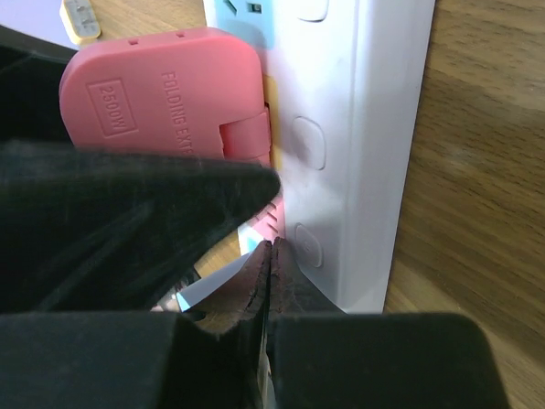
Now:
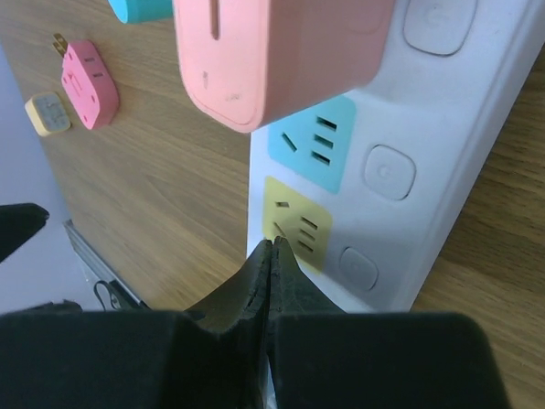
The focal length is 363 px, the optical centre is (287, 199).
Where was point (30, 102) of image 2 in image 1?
[62, 3]
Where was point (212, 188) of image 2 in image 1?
hidden
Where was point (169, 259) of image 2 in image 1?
hidden
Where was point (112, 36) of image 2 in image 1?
out of view
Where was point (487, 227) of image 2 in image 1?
[492, 99]
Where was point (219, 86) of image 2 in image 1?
out of view
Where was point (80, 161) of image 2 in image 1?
hidden
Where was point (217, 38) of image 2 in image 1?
out of view
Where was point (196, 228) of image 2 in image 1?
hidden
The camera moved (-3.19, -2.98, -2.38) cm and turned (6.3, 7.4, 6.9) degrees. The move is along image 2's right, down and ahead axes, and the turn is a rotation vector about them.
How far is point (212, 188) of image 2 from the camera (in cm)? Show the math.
In image 1: hidden, so can't triangulate
Depth by eye ≈ 24.1 cm
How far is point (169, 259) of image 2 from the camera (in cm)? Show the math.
In image 1: hidden, so can't triangulate
Depth by eye ≈ 35.7 cm
